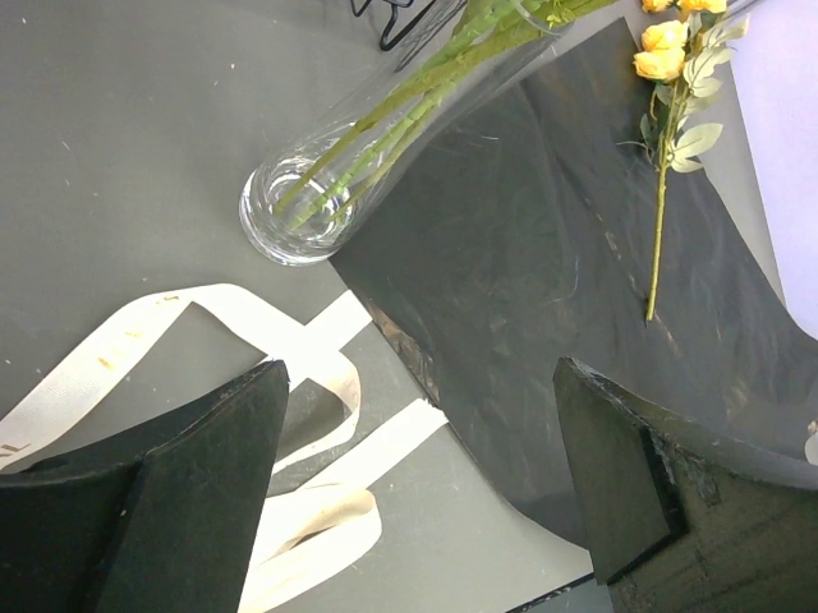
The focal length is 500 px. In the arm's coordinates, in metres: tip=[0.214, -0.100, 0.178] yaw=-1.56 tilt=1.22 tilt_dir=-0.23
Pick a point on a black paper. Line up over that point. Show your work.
Black paper: at (501, 262)
Where the gripper would land: (262, 407)
Error right in the picture ≈ 0.182 m
Error up in the picture ≈ 0.125 m
Picture right, in the arm's axes = (cos(yaw), sin(yaw)) = (cos(-1.56), sin(-1.56)) = (0.011, -1.000)
Picture up, in the arm's axes = (-sin(yaw), cos(yaw)) = (1.000, 0.011)
Move = error right * picture right + error up * picture up = 0.182 * (0.011, -1.000) + 0.125 * (1.000, 0.011) = (0.127, -0.181) m
Goal = tip + move = (0.214, -0.100) + (0.127, -0.181) = (0.341, -0.281) m
Length of the move = sqrt(0.127^2 + (-0.181)^2) = 0.221 m
Lined up to begin with (within 0.02 m)? 0.221 >= 0.02, so no
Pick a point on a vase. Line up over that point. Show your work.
Vase: at (299, 230)
Where the gripper would land: (262, 407)
Error right in the picture ≈ 0.003 m
Error up in the picture ≈ 0.097 m
Picture right, in the arm's axes = (cos(yaw), sin(yaw)) = (cos(-1.56), sin(-1.56)) = (0.011, -1.000)
Picture up, in the arm's axes = (-sin(yaw), cos(yaw)) = (1.000, 0.011)
Move = error right * picture right + error up * picture up = 0.003 * (0.011, -1.000) + 0.097 * (1.000, 0.011) = (0.097, -0.002) m
Goal = tip + move = (0.214, -0.100) + (0.097, -0.002) = (0.311, -0.102) m
Length of the move = sqrt(0.097^2 + (-0.002)^2) = 0.097 m
Lined up to begin with (within 0.02 m)? 0.097 >= 0.02, so no
